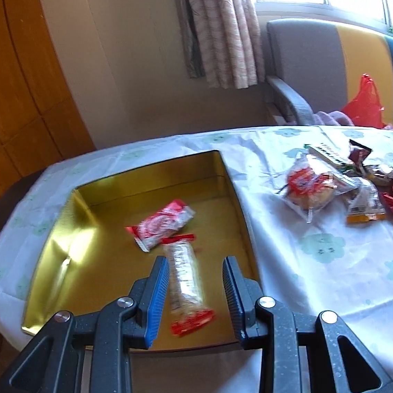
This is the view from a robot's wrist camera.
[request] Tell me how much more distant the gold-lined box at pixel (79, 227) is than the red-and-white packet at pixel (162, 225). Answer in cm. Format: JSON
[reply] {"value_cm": 5.8}
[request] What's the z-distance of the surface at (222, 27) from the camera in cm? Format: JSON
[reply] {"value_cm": 78.7}
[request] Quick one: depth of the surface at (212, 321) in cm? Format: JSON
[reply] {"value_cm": 19.0}
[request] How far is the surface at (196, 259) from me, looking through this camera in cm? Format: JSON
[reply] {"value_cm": 25.3}
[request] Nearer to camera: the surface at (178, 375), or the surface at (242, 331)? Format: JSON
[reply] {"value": "surface at (242, 331)"}
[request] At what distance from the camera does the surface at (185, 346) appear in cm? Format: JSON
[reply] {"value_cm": 17.4}
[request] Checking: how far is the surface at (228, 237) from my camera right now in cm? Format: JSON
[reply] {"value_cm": 26.8}
